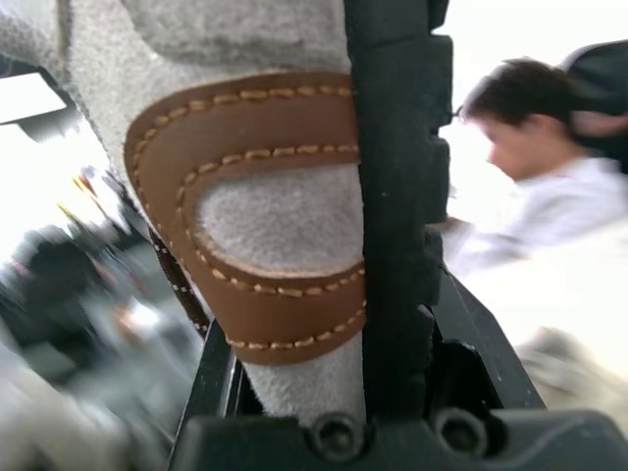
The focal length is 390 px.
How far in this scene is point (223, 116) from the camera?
0.177 ft

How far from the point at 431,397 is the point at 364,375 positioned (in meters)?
0.01

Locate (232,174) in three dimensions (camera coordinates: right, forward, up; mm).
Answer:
(-12, 57, 9)

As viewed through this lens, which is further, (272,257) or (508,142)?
(508,142)

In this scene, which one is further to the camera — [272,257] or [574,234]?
[574,234]

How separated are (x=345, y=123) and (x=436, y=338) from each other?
39mm

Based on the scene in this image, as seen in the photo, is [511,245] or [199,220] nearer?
[199,220]

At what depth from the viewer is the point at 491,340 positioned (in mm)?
64

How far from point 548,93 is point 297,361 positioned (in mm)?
969

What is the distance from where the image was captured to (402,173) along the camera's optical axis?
63 mm

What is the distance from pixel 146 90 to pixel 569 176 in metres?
0.94

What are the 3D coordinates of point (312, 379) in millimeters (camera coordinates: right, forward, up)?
(-1, 59, -22)

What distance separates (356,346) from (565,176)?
3.043 feet

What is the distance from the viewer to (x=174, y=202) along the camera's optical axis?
59 millimetres

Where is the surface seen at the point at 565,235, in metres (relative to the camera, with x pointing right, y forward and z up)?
(0.485, 0.738, 0.003)

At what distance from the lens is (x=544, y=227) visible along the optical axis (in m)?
0.78

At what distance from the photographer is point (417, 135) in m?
0.06

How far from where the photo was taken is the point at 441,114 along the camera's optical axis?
0.200 ft

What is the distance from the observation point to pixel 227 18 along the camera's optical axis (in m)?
0.05

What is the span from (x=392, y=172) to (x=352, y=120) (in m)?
0.01

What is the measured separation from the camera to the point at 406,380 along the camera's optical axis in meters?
0.06
